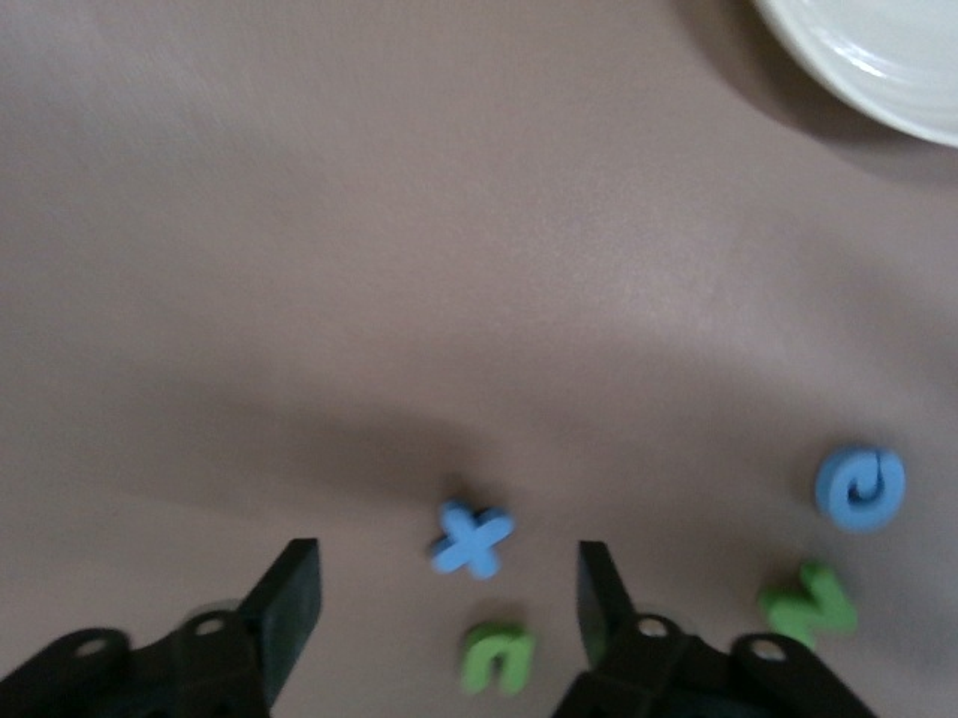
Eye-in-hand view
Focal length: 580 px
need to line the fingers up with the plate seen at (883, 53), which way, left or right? right
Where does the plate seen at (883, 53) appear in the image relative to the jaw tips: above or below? above
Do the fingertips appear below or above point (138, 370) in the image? below
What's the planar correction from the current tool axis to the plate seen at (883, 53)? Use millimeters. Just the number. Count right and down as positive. 133, -157
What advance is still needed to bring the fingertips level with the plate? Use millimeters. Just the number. 27
